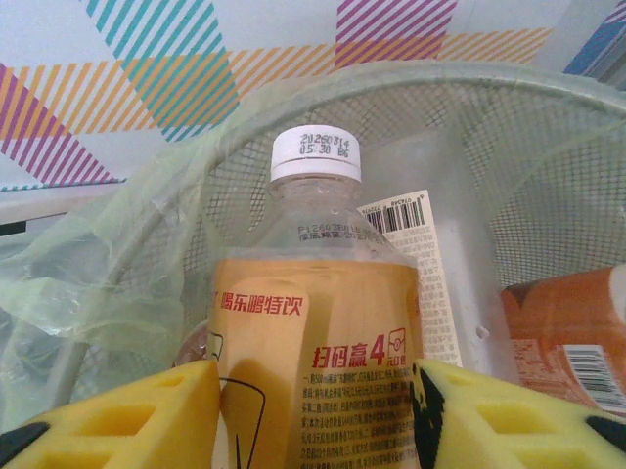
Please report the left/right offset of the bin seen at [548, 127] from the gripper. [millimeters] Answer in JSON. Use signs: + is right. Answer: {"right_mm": 106}
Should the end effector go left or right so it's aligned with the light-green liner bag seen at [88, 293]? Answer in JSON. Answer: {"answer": "left"}
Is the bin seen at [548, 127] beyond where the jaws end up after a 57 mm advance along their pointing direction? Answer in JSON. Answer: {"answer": true}
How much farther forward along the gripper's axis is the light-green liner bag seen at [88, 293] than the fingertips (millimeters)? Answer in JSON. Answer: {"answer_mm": 31}
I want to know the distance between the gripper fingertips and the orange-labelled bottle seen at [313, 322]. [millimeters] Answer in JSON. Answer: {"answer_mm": 16}
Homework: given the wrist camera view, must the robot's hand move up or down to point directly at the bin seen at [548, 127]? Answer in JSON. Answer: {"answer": "up"}
